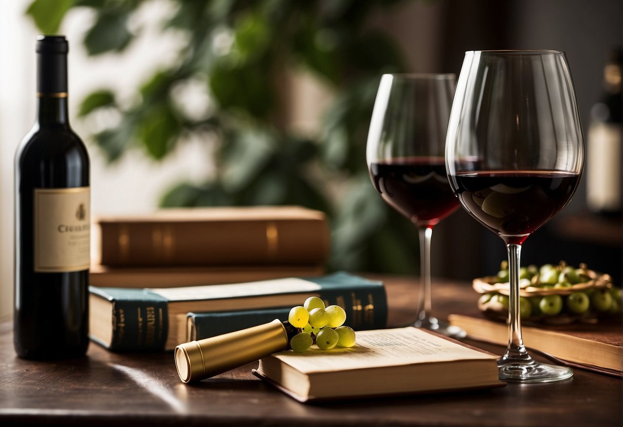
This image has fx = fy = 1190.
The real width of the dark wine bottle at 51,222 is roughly 2.6 in.
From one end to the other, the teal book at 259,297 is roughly 10.9 in.
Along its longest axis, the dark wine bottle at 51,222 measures 11.3 in.
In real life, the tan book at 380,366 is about 7.4 in long.
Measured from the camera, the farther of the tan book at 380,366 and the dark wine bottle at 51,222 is the dark wine bottle.
